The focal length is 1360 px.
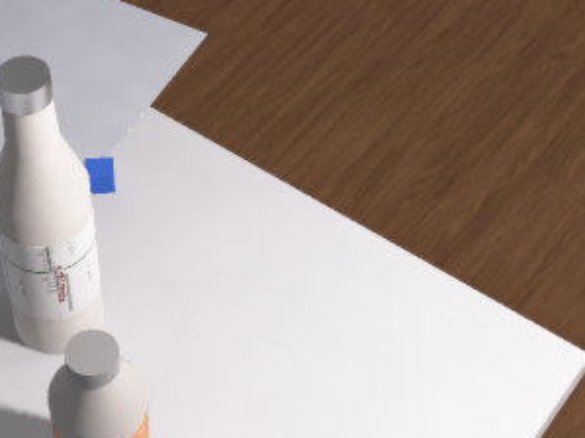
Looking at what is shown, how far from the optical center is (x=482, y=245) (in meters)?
1.981

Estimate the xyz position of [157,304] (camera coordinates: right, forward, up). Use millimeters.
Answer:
(-92, 931, -58)

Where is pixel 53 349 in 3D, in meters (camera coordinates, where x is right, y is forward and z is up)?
(-0.157, 0.895, -0.086)

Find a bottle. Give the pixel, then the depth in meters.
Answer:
(100, 427), 0.754 meters

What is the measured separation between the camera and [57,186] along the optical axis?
2.583ft

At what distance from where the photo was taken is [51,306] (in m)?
0.858

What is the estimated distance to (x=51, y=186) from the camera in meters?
0.785

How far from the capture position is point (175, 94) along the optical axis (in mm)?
2148

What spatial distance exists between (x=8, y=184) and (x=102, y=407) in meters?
0.142

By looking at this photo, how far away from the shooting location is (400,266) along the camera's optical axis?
0.960m

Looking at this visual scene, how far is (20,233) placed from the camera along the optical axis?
31.64 inches

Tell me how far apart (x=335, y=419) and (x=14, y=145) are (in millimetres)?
275

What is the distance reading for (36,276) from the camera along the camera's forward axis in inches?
32.85
